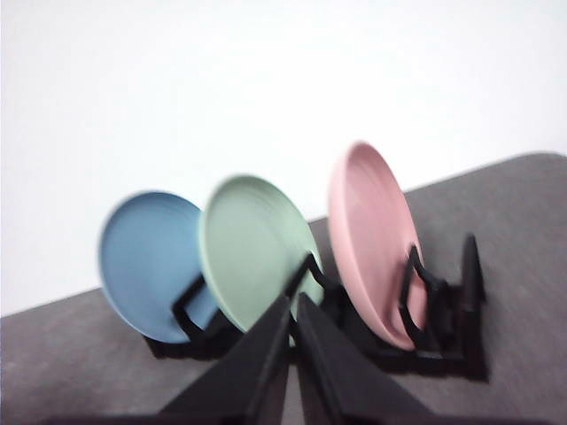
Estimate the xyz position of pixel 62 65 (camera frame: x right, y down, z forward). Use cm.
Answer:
(-38.8, -24.7, 68.3)

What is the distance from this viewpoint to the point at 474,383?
34.9 centimetres

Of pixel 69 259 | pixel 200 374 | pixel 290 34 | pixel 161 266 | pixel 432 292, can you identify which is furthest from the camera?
pixel 69 259

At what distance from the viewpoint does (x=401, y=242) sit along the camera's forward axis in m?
0.47

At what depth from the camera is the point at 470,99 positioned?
715 mm

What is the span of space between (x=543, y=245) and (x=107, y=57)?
0.71 metres

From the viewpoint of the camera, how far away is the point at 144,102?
0.71 meters

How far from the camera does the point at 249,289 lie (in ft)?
1.44

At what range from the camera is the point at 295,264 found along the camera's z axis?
52.1cm

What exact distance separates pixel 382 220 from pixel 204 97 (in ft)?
1.36

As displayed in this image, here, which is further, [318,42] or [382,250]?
[318,42]

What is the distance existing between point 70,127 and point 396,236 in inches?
23.68

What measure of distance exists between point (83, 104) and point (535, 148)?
82.1 cm

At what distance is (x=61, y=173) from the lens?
75.0 centimetres

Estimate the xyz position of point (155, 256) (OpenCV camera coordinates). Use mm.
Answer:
(-181, 60, 535)

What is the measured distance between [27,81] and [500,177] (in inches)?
32.73

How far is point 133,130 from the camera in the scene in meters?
0.72

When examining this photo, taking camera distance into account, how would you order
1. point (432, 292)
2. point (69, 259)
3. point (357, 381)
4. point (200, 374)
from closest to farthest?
point (357, 381) < point (432, 292) < point (200, 374) < point (69, 259)

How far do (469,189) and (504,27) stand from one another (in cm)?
27.5

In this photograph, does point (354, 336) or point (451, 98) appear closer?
point (354, 336)

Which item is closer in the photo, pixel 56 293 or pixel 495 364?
pixel 495 364

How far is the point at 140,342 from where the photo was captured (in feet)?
1.92

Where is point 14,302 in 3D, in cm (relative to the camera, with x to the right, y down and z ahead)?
(-57.9, 19.1, 84.2)
